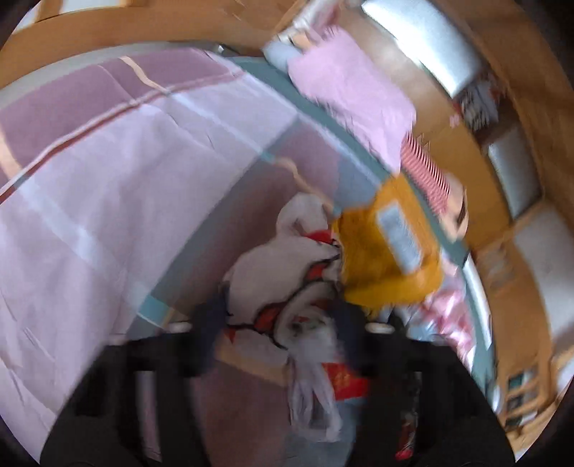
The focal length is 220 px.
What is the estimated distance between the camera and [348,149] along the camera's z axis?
0.46 m

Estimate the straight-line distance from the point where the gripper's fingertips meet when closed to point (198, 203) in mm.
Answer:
89

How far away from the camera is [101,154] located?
12.6 centimetres

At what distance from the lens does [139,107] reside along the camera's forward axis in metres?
0.17

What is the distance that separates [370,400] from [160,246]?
0.14 m

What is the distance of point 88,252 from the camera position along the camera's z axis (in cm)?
9.5

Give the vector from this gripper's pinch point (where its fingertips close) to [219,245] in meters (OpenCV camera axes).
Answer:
(-0.042, -0.025, 0.024)

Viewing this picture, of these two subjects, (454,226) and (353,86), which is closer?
(353,86)

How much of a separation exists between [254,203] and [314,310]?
12.4 centimetres

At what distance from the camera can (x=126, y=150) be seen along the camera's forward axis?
142mm

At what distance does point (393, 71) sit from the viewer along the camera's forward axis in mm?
805

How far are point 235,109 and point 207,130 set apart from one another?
8.7cm

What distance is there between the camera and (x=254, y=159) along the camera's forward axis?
0.23 meters

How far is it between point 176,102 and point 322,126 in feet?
1.08

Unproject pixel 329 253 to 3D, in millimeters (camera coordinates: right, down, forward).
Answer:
(25, 11, 106)

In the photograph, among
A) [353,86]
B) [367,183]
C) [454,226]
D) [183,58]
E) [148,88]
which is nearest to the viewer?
[148,88]

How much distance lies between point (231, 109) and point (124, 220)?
22.0cm

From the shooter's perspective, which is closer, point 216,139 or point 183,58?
point 216,139

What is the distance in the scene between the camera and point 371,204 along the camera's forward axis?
0.401 feet

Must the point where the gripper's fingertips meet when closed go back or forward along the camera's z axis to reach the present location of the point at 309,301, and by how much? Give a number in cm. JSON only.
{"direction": "back", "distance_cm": 3.3}

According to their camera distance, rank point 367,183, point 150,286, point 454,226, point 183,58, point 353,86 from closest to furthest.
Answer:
point 150,286 → point 183,58 → point 367,183 → point 353,86 → point 454,226

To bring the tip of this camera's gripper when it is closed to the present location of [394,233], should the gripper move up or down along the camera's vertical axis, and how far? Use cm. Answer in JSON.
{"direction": "up", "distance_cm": 3.4}

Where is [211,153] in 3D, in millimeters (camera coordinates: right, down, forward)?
(-65, -75, 198)

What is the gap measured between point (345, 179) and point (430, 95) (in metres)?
1.06

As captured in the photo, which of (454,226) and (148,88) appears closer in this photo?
(148,88)

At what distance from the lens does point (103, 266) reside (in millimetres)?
98

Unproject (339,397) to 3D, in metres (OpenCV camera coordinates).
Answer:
(0.043, 0.114, 0.116)
